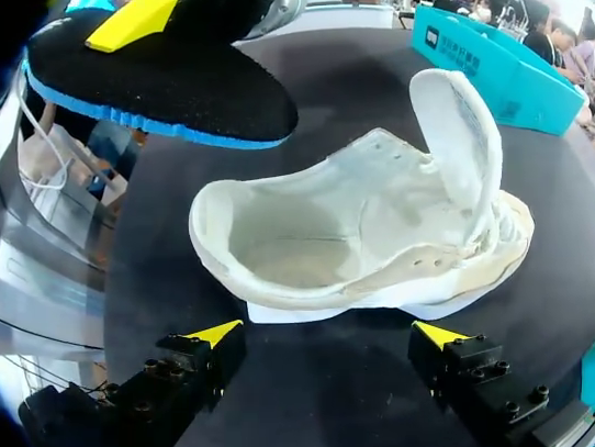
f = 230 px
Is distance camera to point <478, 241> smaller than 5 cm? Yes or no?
no
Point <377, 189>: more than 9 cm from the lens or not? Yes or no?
yes
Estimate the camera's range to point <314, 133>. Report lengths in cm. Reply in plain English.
Maybe 29.4 cm.
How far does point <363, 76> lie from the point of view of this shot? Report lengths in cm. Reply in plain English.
I'd say 36.0 cm.
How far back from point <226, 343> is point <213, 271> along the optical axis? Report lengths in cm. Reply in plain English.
by 3.3 cm
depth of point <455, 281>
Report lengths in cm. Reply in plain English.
Depth: 12.5 cm.
